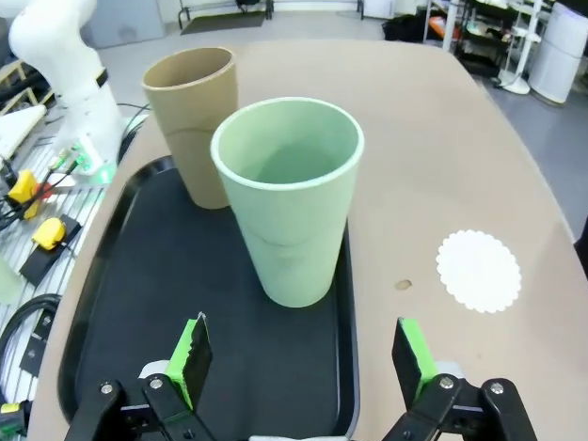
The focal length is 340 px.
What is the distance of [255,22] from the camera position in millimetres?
3171

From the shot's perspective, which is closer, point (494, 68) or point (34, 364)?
point (34, 364)

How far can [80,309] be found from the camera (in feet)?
0.919

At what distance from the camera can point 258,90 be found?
535 millimetres

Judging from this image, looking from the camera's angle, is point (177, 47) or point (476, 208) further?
point (177, 47)

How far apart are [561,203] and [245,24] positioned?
10.577 ft

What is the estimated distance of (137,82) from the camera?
96.42 inches

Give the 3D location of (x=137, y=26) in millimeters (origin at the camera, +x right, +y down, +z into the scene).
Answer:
(-1681, -2110, 2989)

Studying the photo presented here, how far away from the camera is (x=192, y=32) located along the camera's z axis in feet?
10.199

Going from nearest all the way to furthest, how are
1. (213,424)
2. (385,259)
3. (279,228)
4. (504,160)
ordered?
(279,228) → (213,424) → (385,259) → (504,160)

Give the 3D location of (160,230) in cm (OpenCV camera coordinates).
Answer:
(-14.7, 1.1, 35.4)

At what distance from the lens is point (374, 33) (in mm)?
2870

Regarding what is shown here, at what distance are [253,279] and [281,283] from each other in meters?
0.063

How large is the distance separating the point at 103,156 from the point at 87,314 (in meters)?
0.448

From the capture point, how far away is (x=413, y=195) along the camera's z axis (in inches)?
14.72

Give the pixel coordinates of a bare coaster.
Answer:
(477, 270)

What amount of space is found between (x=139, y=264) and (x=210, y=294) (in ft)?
0.294

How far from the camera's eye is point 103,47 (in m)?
3.151
